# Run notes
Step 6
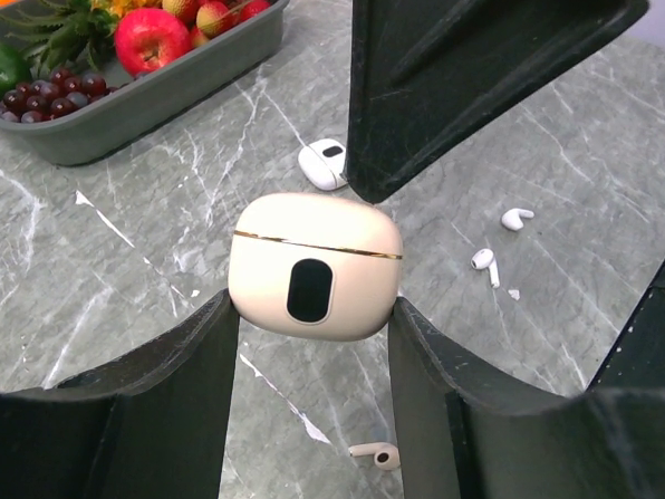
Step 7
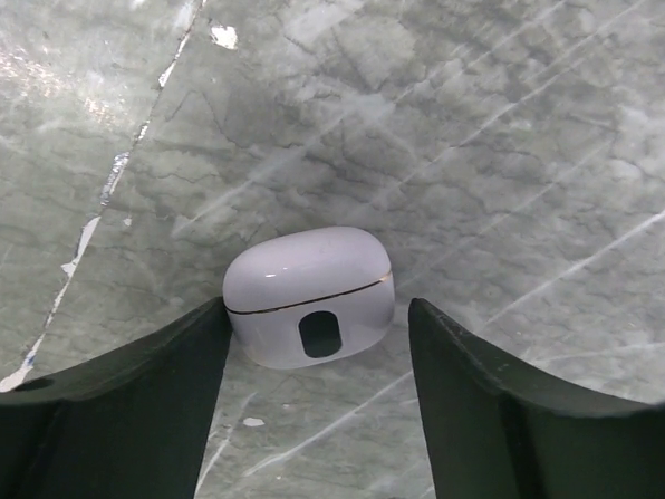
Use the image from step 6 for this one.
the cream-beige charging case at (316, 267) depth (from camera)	13 cm
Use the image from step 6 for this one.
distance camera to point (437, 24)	10 cm
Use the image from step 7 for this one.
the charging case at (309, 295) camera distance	13 cm
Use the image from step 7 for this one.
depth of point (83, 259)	14 cm
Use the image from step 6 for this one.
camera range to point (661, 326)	31 cm
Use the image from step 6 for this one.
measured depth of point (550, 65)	10 cm
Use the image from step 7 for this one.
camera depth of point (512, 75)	13 cm
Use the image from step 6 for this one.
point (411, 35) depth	11 cm
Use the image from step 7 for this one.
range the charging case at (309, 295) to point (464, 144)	7 cm
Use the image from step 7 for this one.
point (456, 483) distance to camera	9 cm
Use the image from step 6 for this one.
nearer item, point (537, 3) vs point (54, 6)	Point (537, 3)
